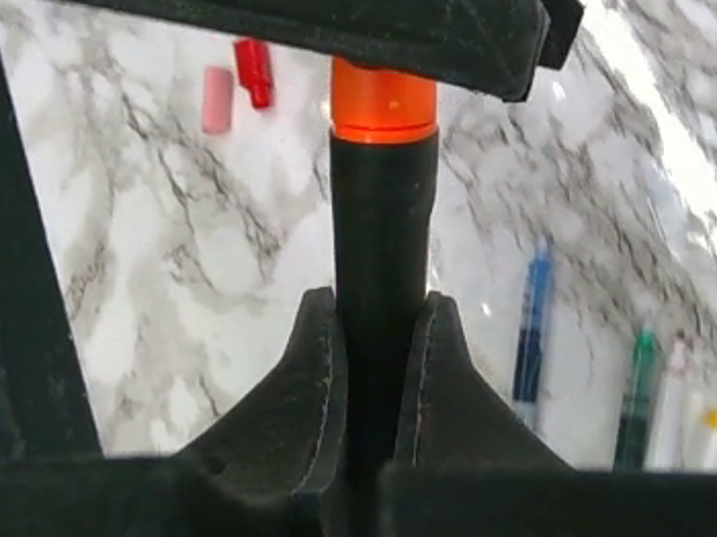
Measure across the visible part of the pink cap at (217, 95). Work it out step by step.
Real span: about 3.1 cm
Endpoints: (215, 134), (220, 69)
Span in pixels = sqrt((220 - 215)^2 + (134 - 69)^2) = 65 px
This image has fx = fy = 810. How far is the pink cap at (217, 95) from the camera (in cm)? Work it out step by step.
Distance = focal length * real span / span in pixels = 810 * 3.1 / 65 = 38.6 cm
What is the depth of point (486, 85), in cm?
10.2
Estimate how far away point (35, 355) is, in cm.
39.0
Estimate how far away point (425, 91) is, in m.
0.12
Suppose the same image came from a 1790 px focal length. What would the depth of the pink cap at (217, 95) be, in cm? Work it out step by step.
Distance = focal length * real span / span in pixels = 1790 * 3.1 / 65 = 85.4 cm
